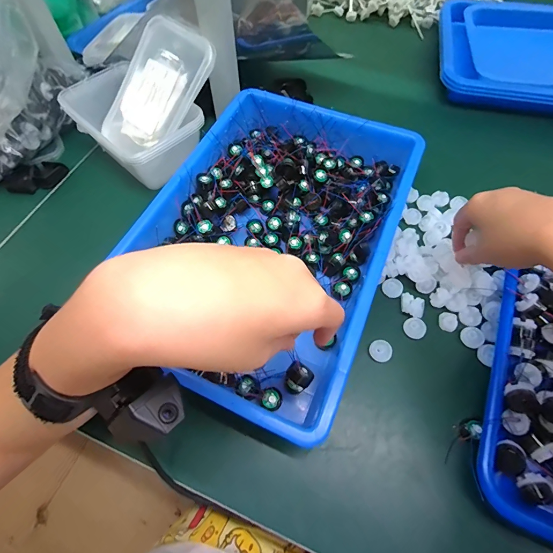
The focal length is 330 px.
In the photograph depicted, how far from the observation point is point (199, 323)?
13.2cm

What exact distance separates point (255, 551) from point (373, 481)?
0.226m

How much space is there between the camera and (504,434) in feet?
0.942

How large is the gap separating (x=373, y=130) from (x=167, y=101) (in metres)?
0.256

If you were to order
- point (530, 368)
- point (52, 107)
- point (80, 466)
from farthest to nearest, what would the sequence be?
point (80, 466) → point (52, 107) → point (530, 368)

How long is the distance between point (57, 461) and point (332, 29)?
4.201 ft

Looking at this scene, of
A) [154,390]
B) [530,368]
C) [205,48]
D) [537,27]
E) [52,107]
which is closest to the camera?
[154,390]

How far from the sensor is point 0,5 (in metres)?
0.421

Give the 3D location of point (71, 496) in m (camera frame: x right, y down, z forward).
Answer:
(-0.569, 0.610, 0.919)

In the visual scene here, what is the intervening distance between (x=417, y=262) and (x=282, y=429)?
0.713 ft

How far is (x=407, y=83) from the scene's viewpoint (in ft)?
1.799

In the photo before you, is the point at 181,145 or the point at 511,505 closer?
the point at 511,505

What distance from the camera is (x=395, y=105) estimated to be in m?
0.528

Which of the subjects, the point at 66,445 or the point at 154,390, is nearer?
the point at 154,390

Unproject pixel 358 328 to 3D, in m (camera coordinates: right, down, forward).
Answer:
(0.070, 0.044, 0.284)

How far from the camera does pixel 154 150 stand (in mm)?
376

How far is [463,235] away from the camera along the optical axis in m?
0.313

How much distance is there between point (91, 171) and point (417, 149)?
0.430 metres

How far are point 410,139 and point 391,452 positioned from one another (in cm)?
33.8

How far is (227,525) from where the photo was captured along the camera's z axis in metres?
0.415

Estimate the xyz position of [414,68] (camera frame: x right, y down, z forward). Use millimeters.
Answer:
(236, -357, 568)

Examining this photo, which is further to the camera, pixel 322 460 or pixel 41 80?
pixel 41 80

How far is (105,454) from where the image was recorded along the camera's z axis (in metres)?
0.964
